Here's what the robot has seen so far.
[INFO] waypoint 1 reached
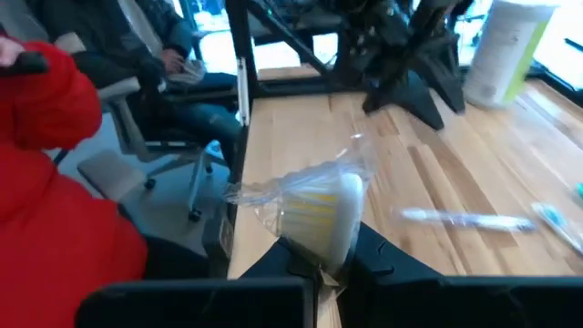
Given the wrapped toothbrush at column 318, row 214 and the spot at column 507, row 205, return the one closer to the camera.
The wrapped toothbrush at column 318, row 214.
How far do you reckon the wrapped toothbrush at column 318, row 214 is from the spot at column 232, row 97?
70.3cm.
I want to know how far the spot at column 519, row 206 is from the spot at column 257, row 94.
58.1cm.
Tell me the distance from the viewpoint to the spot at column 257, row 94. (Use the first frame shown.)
73.8cm.
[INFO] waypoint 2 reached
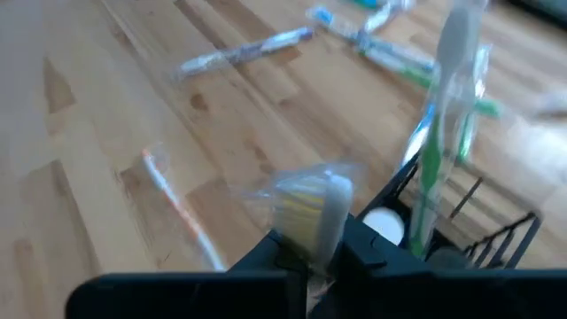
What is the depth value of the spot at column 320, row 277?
7.8cm.
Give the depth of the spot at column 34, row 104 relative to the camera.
34.1cm.
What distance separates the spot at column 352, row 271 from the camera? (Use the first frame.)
6.9cm.
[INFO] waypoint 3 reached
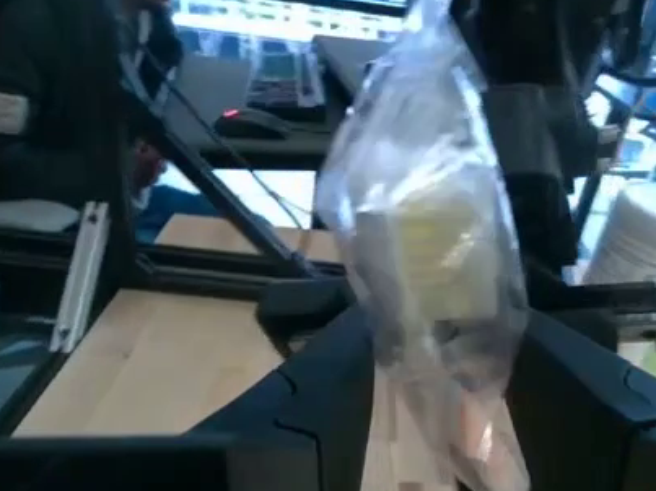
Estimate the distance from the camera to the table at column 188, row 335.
57.2cm.
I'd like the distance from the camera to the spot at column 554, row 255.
18.2cm.
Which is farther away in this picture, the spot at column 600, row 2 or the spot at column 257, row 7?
The spot at column 257, row 7.
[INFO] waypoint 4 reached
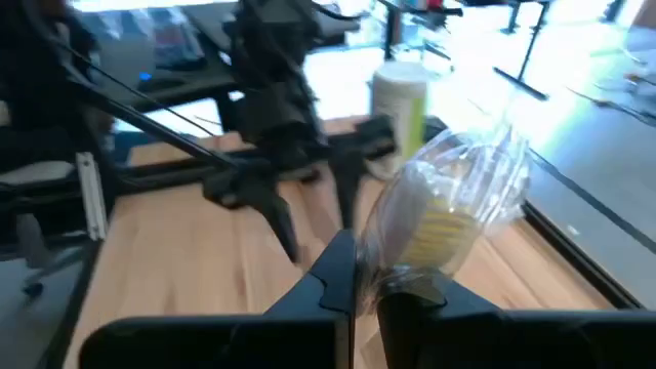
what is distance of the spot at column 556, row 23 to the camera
415.8cm.
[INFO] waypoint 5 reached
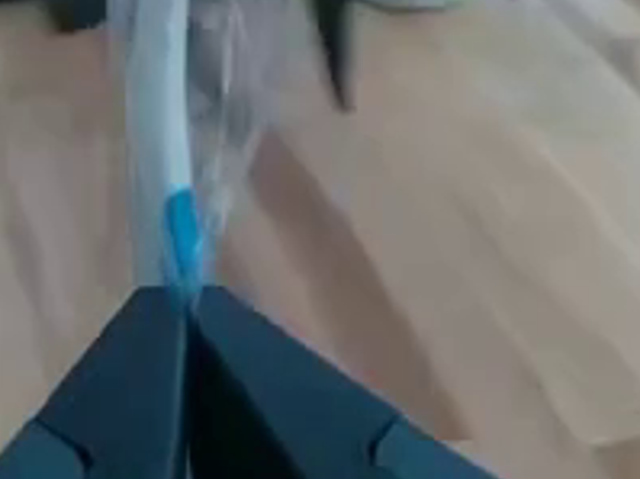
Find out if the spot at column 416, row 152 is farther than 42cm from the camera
Yep.
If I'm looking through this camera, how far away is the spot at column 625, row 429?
52.7cm.
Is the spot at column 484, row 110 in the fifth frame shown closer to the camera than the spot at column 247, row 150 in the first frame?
Nope.
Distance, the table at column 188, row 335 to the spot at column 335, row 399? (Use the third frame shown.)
53.0cm.
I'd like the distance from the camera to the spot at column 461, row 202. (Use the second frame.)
26.7cm.
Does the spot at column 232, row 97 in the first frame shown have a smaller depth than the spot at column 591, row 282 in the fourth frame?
Nope.
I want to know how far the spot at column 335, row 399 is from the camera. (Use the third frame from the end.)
6.7cm.
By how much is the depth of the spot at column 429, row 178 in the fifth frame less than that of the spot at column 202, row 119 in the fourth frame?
29.0cm.
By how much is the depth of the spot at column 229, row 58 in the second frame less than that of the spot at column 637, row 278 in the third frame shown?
6.9cm.
